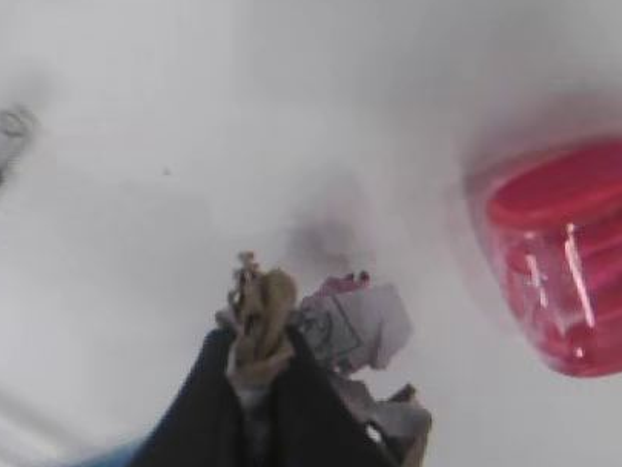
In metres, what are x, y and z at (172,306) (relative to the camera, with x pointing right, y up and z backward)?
(-0.028, -0.015, -0.153)

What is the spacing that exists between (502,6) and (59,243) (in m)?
0.093

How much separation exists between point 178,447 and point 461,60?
3.17 inches

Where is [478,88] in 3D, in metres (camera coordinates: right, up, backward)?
(0.029, 0.025, -0.132)

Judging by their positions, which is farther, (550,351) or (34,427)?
(34,427)

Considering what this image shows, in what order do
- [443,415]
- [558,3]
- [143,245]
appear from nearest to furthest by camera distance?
[558,3] → [143,245] → [443,415]

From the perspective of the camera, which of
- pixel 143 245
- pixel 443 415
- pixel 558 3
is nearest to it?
pixel 558 3

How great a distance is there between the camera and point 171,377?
0.162m

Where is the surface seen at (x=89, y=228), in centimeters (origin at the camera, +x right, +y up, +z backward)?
(-4.3, 0.1, -14.5)

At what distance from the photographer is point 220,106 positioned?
0.133 metres

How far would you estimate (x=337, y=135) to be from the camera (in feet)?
0.446

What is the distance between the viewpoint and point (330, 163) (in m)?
0.138

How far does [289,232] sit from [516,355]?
0.177 feet

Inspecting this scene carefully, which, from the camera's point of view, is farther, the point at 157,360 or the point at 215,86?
the point at 157,360

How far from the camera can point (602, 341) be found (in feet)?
0.455

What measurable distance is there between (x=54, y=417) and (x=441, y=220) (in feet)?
0.312

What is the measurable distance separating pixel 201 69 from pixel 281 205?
3.0 centimetres

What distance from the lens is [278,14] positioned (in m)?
0.125

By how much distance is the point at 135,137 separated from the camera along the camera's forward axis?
0.444 ft

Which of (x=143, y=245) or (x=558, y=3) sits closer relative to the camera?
(x=558, y=3)

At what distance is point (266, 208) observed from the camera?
0.468 ft

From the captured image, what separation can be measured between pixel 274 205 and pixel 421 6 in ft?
0.146

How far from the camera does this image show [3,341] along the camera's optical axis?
0.157 m
